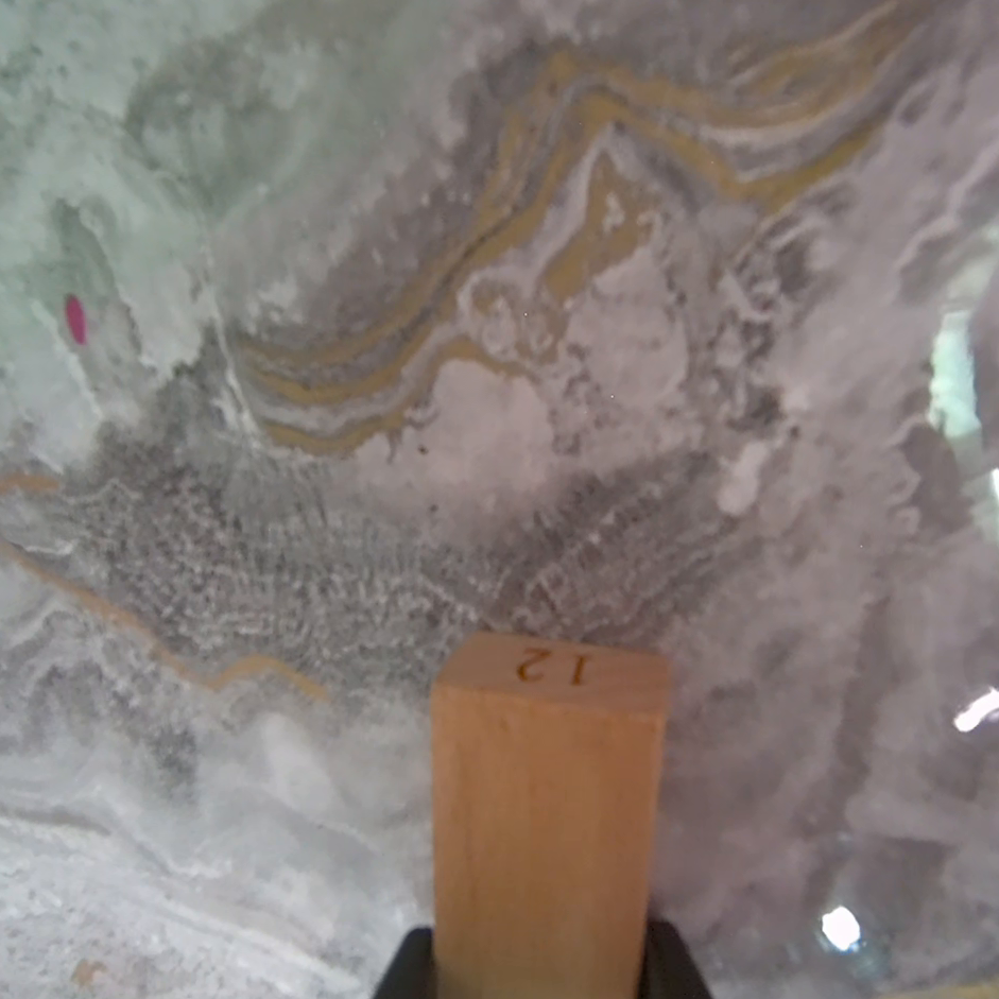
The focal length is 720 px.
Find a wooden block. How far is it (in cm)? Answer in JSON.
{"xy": [548, 717], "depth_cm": 7.4}
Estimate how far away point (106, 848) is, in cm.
11.7
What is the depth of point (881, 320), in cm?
6.9
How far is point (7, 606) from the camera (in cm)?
10.7
